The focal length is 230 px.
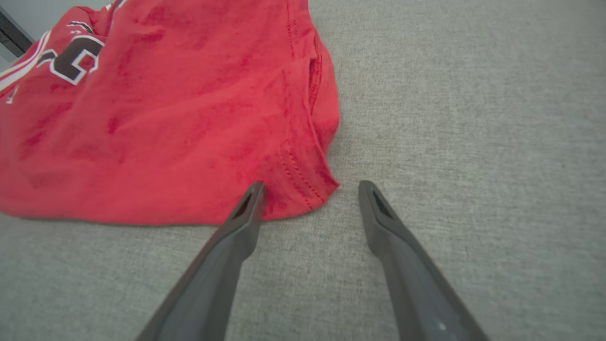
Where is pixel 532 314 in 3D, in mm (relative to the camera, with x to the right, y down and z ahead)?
(75, 47, 72)

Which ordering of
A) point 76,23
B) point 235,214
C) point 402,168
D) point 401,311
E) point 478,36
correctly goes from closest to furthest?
point 401,311 < point 235,214 < point 402,168 < point 478,36 < point 76,23

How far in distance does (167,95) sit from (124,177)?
0.185ft

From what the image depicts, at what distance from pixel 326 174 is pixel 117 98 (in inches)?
5.60

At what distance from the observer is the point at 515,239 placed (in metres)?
0.084

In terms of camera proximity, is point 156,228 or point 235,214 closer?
point 235,214

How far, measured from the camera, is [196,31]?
0.161m

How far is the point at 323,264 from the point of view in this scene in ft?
0.302

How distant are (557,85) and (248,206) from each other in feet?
0.554

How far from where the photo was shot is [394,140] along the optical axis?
11.6 centimetres

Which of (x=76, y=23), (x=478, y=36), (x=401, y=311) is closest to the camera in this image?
(x=401, y=311)

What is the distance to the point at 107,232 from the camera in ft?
0.397

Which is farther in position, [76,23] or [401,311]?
[76,23]

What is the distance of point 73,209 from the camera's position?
0.125 metres

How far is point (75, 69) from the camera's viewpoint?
6.68 inches

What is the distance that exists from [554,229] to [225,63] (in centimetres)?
18.5

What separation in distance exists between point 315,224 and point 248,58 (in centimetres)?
11.6

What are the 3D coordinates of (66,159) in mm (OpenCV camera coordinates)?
(-141, -6, 136)

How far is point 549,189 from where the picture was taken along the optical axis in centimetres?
9.0

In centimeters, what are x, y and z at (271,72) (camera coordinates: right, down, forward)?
(-1.9, -6.0, 14.3)

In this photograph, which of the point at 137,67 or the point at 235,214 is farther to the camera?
the point at 137,67

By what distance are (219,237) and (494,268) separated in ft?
0.315

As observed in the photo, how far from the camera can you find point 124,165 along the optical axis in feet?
0.432
